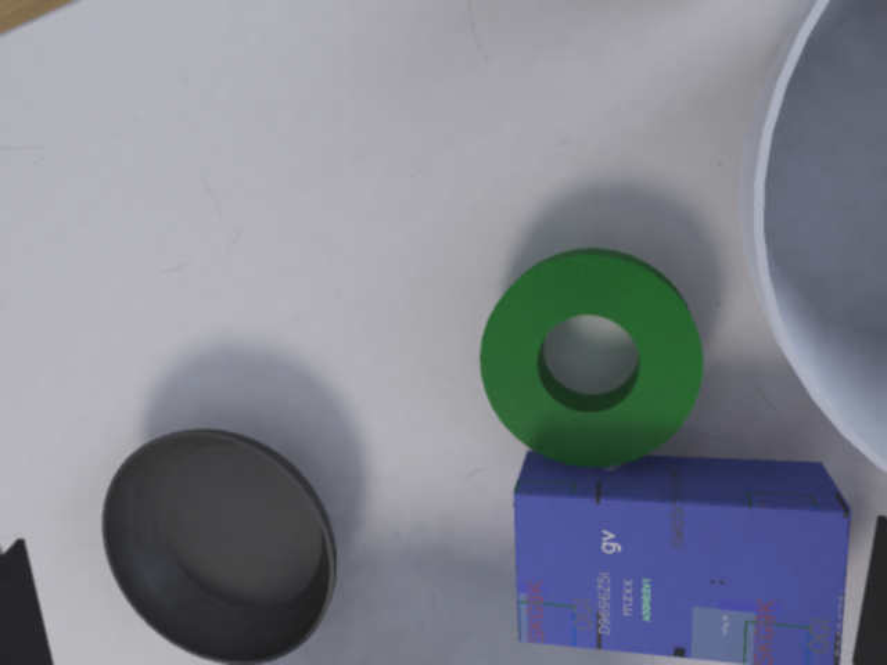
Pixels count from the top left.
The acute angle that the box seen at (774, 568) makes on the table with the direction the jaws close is 1°.
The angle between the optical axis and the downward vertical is 19°.
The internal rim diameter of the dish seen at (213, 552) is 9.3 cm.
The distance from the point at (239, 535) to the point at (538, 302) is 15.6 cm.
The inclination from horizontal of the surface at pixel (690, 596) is 0°.
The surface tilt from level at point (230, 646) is 68°.
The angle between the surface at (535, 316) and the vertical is 90°.
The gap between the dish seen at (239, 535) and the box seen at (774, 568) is 6.7 cm.
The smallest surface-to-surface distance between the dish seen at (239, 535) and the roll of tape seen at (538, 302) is 7.4 cm.
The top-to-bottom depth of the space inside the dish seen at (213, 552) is 1.9 cm.
